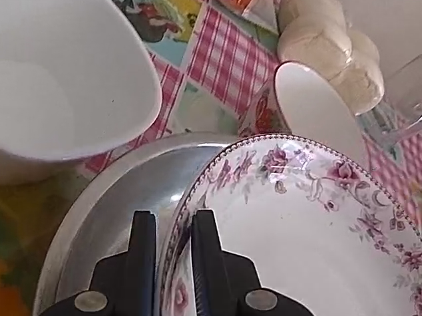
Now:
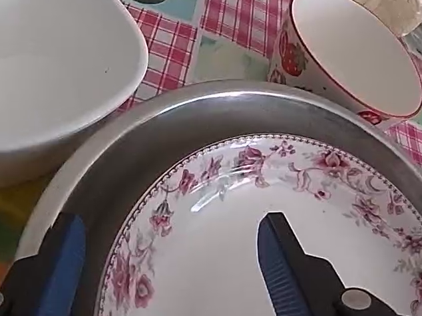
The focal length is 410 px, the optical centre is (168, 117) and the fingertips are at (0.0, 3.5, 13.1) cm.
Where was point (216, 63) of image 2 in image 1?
[195, 110]
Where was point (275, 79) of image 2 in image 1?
[245, 135]
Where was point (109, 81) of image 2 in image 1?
[121, 118]
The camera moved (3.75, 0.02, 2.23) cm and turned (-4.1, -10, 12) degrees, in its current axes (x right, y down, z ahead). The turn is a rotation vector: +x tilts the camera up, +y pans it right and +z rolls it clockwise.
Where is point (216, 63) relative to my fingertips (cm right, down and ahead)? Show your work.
In image 1: (195, 110)
Lens distortion: small
With the camera's turn undone = (195, 110) rotated by (4.1, 10, -12) degrees = (263, 67)
Disparity in x = 263 - 216 = 47 px
Pixels from centre = 263 - 168 = 95 px
Depth = (focal length · move right - pixels from centre · move ahead) / disparity = (410 · 3.75 - 95 · 2.23) / 47 = (1537.5 - 211.85) / 47 = 1325.65 / 47 = 28.2 cm
Right of the camera = (x - centre x) · depth / focal length = (216 - 168) · 28.2 / 410 = 3.3 cm
Down from the camera = (y - centre y) · depth / focal length = (63 - 117) · 28.2 / 410 = -3.7 cm
Offset = (right, down, depth) - fingertips = (3.3, -3.7, 28.2) - (0.0, 3.5, 13.1) = (3.3, -7.2, 15.1) cm
Would the fingertips close on that exact spot? no
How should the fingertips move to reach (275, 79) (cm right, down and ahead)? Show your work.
In image 1: (245, 135)
Lens distortion: small
With the camera's turn undone = (245, 135) rotated by (4.1, 10, -12) degrees = (321, 81)
Disparity in x = 321 - 275 = 46 px
Pixels from centre = 321 - 168 = 153 px
Depth = (focal length · move right - pixels from centre · move ahead) / disparity = (410 · 3.75 - 153 · 2.23) / 46 = (1537.5 - 341.19) / 46 = 1196.31 / 46 = 26.0 cm
Right of the camera ≈ 7.0 cm
Down from the camera ≈ -2.5 cm
Offset = (right, down, depth) - fingertips = (7.0, -2.5, 26.0) - (0.0, 3.5, 13.1) = (7.0, -6.0, 12.9) cm
Would the fingertips close on that exact spot? no
